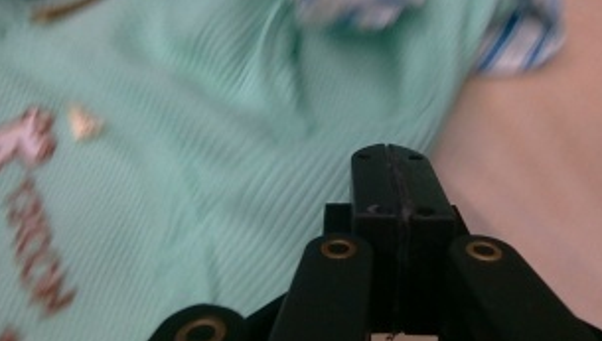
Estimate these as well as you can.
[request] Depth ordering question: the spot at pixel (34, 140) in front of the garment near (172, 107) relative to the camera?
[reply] No
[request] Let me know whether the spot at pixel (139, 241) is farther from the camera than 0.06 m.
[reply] Yes
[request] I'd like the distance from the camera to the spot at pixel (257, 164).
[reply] 0.104 m
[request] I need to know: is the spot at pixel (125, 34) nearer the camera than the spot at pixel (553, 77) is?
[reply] No
